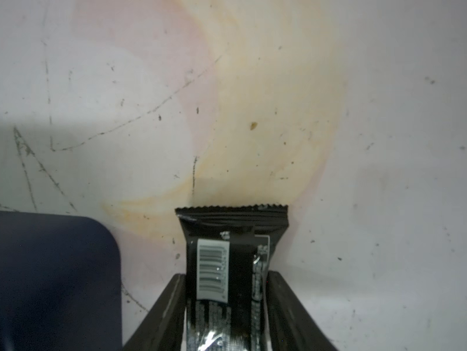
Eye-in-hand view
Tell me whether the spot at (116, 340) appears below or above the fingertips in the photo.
below

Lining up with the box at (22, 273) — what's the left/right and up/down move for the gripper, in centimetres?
7 left; 3 up

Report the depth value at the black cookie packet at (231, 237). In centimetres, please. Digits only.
9

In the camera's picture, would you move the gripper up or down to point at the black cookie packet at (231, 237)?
up

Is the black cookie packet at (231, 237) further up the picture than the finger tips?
yes

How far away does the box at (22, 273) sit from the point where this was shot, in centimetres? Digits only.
7

